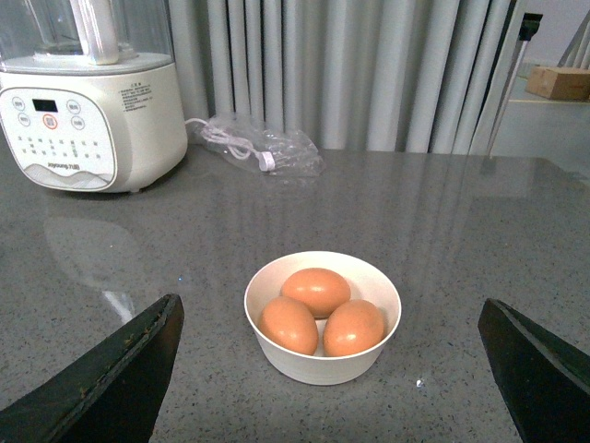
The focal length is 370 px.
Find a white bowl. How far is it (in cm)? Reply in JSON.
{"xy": [370, 283], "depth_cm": 31.2}
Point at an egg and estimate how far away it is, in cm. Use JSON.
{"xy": [355, 327], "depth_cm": 25.6}
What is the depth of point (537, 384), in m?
0.079
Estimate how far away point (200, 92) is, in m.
0.691
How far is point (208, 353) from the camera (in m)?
0.293
